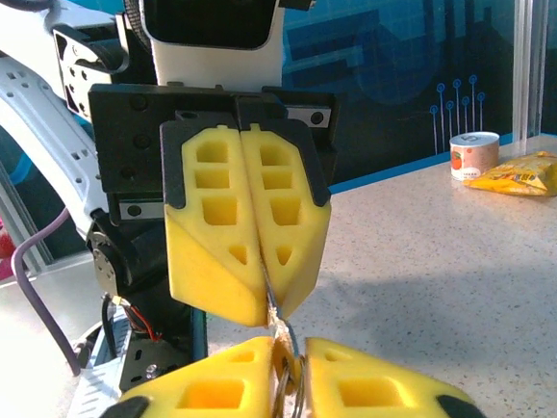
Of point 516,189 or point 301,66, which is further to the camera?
point 301,66

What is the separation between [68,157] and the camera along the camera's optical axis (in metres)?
0.37

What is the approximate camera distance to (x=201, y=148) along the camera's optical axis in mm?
123

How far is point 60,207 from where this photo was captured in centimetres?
68.4

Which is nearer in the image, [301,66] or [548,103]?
[301,66]

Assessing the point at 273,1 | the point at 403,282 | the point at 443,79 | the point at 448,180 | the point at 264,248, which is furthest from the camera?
the point at 443,79

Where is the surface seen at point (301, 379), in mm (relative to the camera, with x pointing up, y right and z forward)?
(-38, 5, 83)

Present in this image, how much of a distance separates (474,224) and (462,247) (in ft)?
0.20

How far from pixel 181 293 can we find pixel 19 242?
69.4cm

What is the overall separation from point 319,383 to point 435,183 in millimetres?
644

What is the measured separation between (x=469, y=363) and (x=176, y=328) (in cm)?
29.4

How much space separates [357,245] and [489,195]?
0.23m

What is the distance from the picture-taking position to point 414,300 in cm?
38.8

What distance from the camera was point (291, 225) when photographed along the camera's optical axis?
0.365ft

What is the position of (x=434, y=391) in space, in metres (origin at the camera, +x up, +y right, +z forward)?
(-0.032, 0.027, 0.063)

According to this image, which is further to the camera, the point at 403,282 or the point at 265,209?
the point at 403,282

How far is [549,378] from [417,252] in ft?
0.68

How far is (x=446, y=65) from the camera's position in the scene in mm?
748

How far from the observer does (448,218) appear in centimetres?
52.8

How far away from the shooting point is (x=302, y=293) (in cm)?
11.3

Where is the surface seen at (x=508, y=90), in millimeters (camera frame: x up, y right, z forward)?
(254, 491, 795)

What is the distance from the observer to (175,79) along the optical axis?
15.7 cm

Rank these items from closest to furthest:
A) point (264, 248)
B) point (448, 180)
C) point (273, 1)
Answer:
1. point (264, 248)
2. point (273, 1)
3. point (448, 180)
